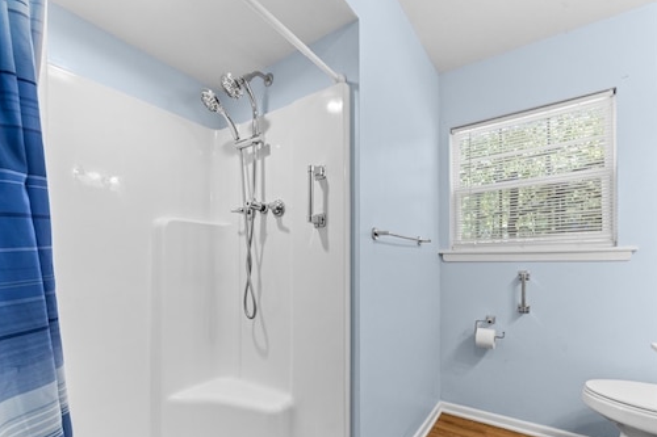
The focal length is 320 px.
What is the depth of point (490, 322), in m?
2.060
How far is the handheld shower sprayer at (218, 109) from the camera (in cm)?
158.4
